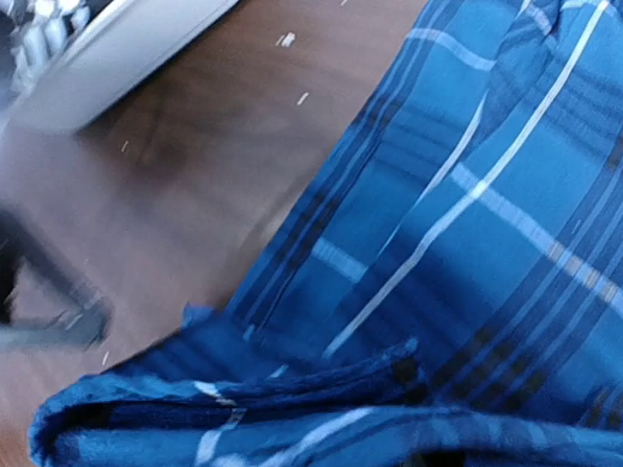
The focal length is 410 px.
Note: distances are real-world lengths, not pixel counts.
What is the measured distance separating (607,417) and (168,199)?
0.25 m

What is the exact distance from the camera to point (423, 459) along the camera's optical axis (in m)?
0.07

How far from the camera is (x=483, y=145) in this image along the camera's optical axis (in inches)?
6.28

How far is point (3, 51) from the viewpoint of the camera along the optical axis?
0.12 metres

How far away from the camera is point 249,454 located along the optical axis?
72 mm

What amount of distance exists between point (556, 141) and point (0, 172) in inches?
19.80

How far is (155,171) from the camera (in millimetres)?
255

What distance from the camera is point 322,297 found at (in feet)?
0.56

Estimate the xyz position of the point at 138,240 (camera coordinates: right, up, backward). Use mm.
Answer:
(-109, -5, -242)

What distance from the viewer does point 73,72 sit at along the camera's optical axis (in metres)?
0.23

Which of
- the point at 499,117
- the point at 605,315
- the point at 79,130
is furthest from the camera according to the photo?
the point at 79,130

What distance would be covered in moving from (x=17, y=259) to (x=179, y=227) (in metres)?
0.10

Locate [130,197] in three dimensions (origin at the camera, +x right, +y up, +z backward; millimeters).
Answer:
(-123, 24, -257)

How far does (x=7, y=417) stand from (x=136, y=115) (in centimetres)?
27.4

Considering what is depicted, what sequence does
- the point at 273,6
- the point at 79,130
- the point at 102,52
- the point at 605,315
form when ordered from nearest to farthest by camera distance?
the point at 605,315 < the point at 102,52 < the point at 273,6 < the point at 79,130

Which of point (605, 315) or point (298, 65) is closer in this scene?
point (605, 315)

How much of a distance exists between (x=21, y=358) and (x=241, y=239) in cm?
22.6

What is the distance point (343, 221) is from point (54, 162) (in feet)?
0.94

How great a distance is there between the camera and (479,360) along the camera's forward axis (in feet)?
0.44

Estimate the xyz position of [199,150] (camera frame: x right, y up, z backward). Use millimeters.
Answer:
(-70, 52, -245)

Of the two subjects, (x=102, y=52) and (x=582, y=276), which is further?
(x=102, y=52)

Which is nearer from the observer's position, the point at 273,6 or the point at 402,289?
the point at 402,289

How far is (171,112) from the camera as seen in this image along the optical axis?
0.877 feet
